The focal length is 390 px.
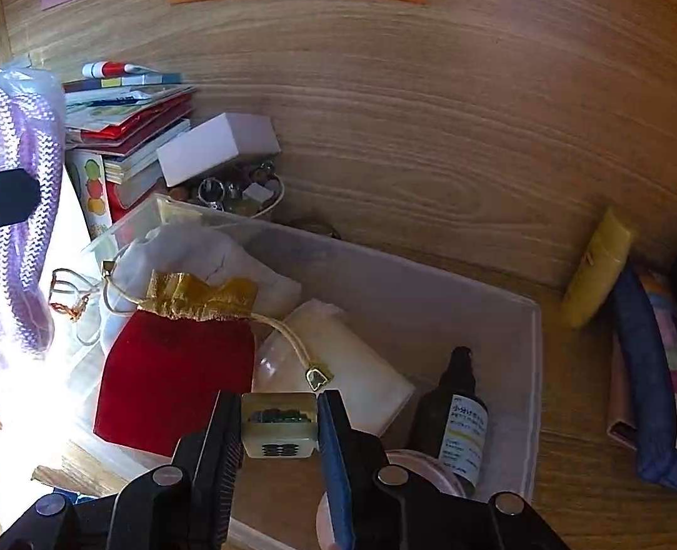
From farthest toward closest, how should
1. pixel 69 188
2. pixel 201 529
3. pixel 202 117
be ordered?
pixel 202 117 → pixel 69 188 → pixel 201 529

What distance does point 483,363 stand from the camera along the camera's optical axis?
0.216 meters

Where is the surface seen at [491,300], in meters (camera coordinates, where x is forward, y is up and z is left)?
(0.198, -0.013, -0.084)

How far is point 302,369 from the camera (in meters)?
0.160

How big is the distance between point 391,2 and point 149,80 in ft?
0.640

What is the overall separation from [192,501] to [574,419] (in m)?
0.251

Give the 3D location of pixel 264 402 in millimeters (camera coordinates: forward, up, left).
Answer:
(114, -40, 23)

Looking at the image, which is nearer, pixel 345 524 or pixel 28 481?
pixel 345 524

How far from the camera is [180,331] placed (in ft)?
0.525

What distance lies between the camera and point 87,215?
0.264 metres

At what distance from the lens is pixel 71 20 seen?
0.261 metres

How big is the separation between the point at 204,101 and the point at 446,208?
22.8cm

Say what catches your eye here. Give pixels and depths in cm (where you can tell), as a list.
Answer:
- small tile (280,435): 10.9 cm
- clear bin (529,393)

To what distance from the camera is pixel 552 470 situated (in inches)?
7.38

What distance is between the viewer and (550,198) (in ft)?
0.913

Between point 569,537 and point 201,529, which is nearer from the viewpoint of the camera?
point 201,529

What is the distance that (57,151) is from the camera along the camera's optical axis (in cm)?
10.0

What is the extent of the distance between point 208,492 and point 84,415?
0.182 meters
